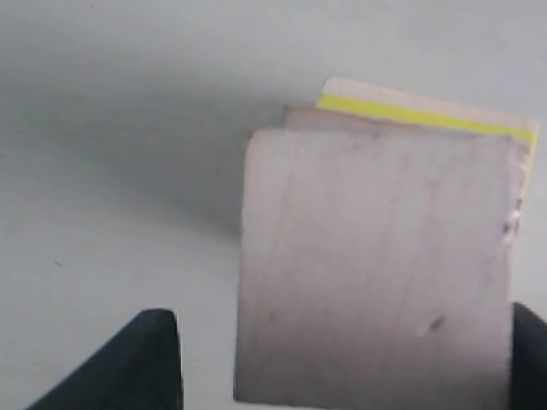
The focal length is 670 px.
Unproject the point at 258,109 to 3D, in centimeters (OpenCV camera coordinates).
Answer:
(-0.7, -4.8, 33.3)

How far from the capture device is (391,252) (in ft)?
0.306

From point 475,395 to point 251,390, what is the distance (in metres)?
0.031

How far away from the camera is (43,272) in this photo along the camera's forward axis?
0.356 meters

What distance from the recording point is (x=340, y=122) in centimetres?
13.6

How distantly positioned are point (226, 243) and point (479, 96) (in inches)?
5.57

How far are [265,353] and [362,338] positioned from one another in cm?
1.4

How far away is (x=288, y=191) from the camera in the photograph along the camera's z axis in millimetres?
95

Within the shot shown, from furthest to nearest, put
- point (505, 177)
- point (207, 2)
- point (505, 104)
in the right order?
point (207, 2) > point (505, 104) > point (505, 177)

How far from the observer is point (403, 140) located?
0.093 metres

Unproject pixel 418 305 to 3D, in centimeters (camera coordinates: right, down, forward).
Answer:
(2.0, 1.4, 9.3)

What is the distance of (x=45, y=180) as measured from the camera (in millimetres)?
355

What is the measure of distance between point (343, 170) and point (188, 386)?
10.60 inches

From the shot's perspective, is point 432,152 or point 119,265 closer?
point 432,152

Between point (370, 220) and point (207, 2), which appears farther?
point (207, 2)

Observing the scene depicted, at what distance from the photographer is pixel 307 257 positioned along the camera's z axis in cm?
9.5

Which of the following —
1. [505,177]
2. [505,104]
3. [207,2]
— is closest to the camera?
[505,177]

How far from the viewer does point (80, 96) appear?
0.351 metres

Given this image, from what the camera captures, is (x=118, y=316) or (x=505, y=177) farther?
(x=118, y=316)

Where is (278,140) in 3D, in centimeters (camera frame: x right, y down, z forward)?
(0.1, -0.9, 9.5)

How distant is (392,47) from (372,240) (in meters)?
0.244

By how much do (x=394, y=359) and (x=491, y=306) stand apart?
1.5 centimetres

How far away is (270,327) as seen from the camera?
3.80 inches
